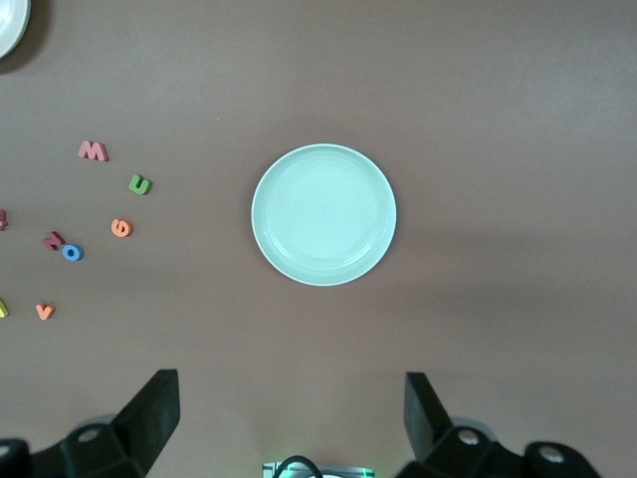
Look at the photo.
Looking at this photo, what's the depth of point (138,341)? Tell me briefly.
Looking through the camera, point (138,341) is about 613 mm away.

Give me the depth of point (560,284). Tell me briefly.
The range from the camera to point (560,284) is 571 mm.

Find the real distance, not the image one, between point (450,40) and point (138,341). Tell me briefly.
distance from point (450,40) to point (138,341) is roughly 632 mm

